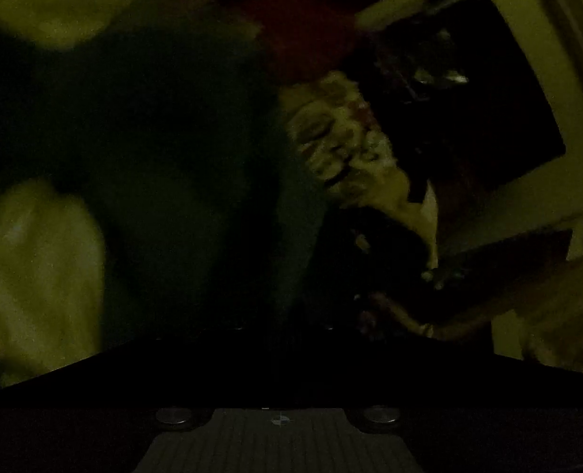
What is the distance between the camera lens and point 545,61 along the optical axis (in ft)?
4.790

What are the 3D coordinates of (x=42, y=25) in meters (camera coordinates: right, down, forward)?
(-0.239, -0.203, 0.230)

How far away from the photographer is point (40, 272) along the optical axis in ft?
0.561

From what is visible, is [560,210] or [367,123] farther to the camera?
[560,210]

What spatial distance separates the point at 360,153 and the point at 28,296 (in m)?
0.444

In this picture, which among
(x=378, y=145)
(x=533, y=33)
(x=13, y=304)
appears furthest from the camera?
(x=533, y=33)

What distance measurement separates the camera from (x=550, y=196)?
1741 mm

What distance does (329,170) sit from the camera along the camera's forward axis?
0.482 metres

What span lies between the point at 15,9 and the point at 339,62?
46.0 centimetres

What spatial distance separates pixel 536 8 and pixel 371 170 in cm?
194.5

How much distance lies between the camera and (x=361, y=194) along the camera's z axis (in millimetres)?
476

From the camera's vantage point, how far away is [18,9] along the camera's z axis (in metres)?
0.195

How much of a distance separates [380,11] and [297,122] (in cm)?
152.2

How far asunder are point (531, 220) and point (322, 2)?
1.968 metres

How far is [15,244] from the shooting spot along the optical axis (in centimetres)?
16.7

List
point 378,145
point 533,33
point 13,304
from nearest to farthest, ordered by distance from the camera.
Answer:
point 13,304 → point 378,145 → point 533,33

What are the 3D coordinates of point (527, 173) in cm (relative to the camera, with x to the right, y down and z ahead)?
(144.2, -36.5, 176.7)

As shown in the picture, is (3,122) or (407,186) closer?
(3,122)

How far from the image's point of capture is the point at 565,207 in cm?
168.6

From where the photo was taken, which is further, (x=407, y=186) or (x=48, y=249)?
(x=407, y=186)

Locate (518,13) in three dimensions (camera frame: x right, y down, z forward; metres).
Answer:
(1.295, -1.220, 1.364)

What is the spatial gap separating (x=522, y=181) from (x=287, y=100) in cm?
197.5

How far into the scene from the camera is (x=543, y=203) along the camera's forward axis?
1768 millimetres
